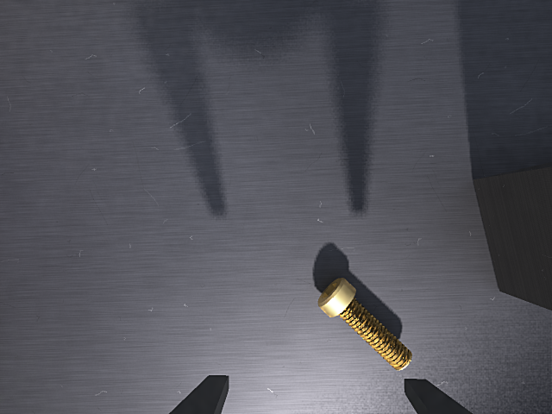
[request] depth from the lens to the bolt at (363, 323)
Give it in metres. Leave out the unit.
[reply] 0.165
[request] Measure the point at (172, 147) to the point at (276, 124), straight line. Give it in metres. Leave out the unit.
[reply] 0.056
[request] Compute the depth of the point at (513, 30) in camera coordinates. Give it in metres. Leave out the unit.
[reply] 0.179
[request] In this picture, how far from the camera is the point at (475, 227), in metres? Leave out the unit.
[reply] 0.178
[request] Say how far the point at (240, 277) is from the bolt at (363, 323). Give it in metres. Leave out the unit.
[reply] 0.065
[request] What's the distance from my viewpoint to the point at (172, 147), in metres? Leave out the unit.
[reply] 0.182
